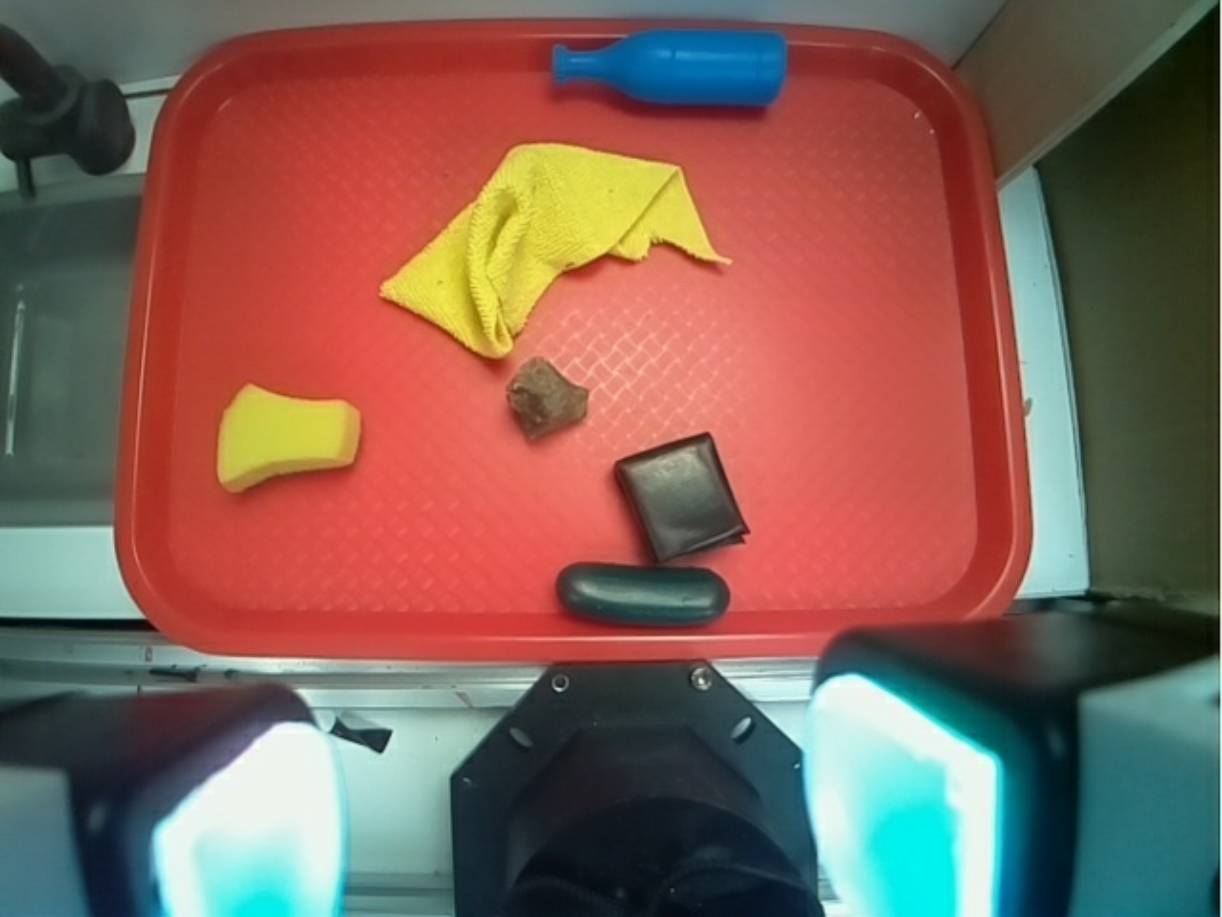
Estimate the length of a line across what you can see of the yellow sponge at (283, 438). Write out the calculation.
Physical size ≈ 5.9 cm
Endpoints: (218, 438), (359, 438)
Apparent size = 359 − 218 = 141 px
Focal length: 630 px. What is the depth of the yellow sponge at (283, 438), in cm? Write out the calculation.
Depth = focal length × physical size ÷ apparent size = 630 × 5.9 ÷ 141 = 26.4 cm
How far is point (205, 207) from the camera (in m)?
0.291
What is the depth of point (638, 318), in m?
0.287
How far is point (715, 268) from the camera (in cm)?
28.9
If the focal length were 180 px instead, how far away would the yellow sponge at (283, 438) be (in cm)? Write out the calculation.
Depth = focal length × physical size ÷ apparent size = 180 × 5.9 ÷ 141 = 7.5 cm
